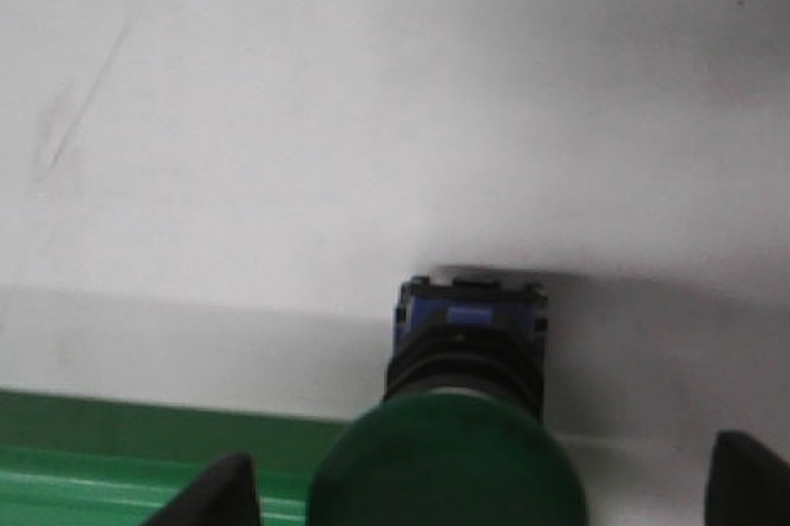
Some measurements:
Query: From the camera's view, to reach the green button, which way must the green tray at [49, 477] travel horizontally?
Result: Right.
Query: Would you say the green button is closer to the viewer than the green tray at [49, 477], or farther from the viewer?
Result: Closer.
